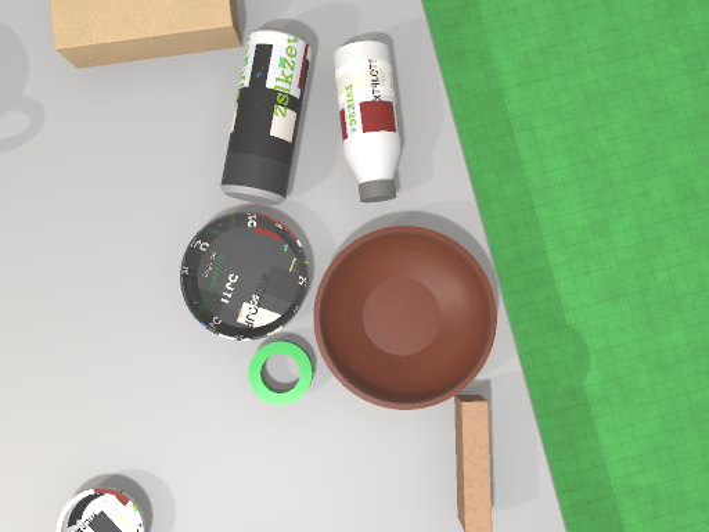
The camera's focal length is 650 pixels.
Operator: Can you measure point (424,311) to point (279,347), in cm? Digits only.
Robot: 12.5
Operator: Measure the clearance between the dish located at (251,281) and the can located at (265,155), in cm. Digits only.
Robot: 1.0
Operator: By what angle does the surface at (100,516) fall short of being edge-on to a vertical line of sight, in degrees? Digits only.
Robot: 90
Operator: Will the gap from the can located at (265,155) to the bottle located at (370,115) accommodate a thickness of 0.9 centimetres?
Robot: Yep.
